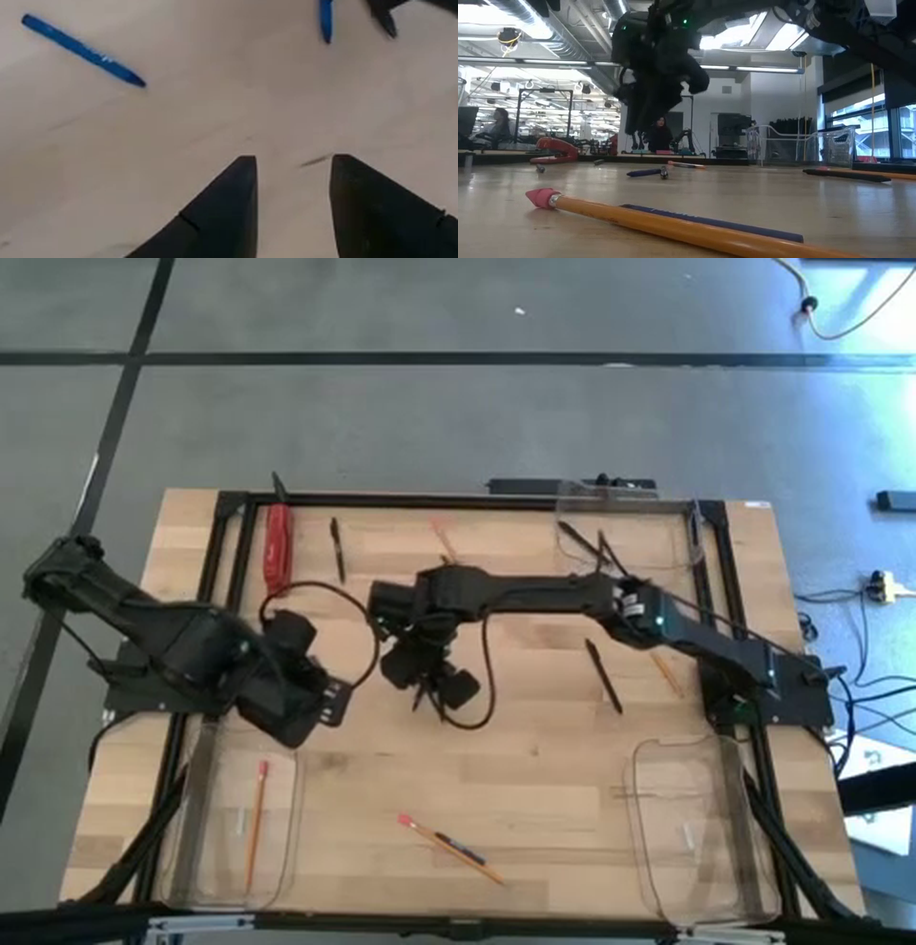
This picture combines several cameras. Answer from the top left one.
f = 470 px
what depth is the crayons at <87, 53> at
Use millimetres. 309 millimetres
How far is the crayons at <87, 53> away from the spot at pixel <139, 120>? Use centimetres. 5.6 centimetres
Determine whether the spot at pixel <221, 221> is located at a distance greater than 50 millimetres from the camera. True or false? true
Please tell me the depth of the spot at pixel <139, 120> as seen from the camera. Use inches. 12.6 inches
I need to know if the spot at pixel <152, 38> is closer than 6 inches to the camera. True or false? false
